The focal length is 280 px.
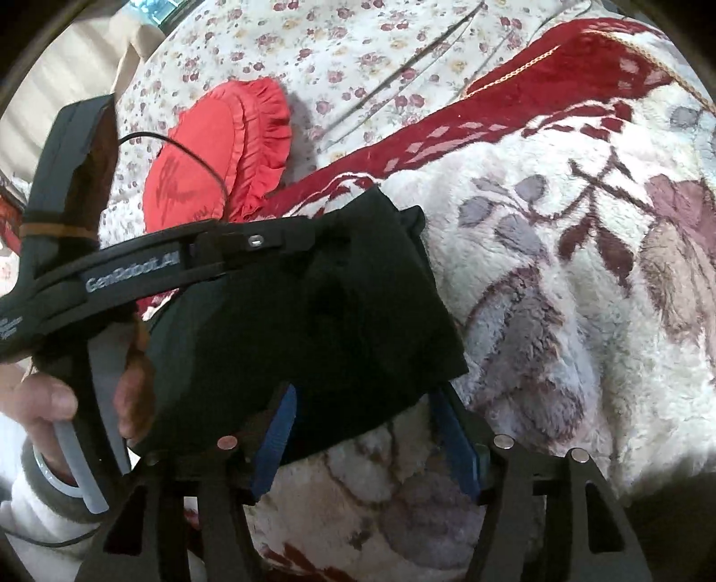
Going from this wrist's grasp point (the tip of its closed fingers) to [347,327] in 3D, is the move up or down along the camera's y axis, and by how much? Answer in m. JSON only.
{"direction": "up", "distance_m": 0.032}

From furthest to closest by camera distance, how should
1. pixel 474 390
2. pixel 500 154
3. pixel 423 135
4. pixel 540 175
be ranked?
pixel 423 135, pixel 500 154, pixel 540 175, pixel 474 390

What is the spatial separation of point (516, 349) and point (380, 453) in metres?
0.080

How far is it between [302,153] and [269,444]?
462 millimetres

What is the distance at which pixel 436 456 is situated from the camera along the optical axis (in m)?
0.111

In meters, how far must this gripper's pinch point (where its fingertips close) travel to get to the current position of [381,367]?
0.017

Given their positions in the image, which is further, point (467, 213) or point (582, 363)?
point (467, 213)

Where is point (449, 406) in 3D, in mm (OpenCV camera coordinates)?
(33, 33, 96)

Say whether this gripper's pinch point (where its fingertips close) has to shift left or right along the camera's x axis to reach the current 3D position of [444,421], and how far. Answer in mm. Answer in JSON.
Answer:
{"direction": "right", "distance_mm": 32}

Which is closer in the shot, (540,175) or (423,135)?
(540,175)

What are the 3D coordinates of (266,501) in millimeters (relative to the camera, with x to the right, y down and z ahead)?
(-61, 120, 143)

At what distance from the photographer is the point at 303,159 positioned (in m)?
0.414

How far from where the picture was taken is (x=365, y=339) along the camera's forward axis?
12.8 centimetres

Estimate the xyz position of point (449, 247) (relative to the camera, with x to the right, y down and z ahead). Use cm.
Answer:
(4.8, -3.8, 14.0)

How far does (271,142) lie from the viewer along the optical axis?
34.4cm

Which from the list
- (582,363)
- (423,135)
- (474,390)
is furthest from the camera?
(423,135)

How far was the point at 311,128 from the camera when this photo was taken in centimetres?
37.6

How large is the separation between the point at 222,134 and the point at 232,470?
0.455 metres

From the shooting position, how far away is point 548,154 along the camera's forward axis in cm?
13.4

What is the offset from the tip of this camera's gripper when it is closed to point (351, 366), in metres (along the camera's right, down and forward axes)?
(-0.006, -0.013, 0.001)

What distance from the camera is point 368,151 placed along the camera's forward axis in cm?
28.0

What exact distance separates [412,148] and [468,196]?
0.119 meters

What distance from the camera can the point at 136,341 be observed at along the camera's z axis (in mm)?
105

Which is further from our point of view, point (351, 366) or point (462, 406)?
point (351, 366)

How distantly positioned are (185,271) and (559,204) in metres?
0.182

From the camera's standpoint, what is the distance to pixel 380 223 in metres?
0.134
